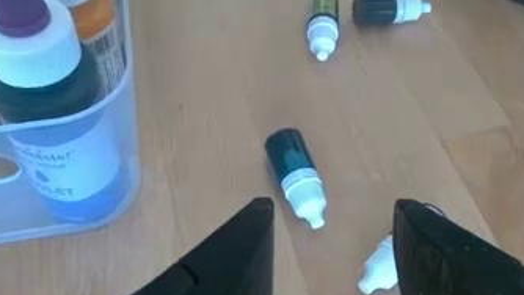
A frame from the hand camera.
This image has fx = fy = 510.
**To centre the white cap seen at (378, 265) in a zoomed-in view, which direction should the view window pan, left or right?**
Right

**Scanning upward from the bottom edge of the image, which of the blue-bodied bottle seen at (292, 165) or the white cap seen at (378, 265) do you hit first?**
The white cap

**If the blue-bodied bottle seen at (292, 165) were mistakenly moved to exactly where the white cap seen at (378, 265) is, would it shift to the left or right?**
Right

